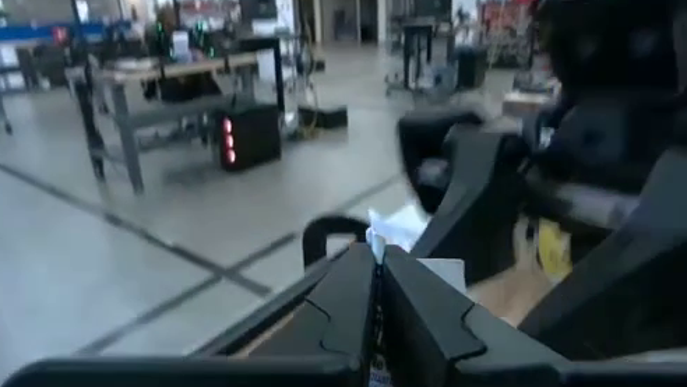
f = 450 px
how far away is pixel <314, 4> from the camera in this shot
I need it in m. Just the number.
5.75
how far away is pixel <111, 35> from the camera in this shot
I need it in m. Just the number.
3.84
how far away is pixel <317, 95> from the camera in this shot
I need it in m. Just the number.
5.49
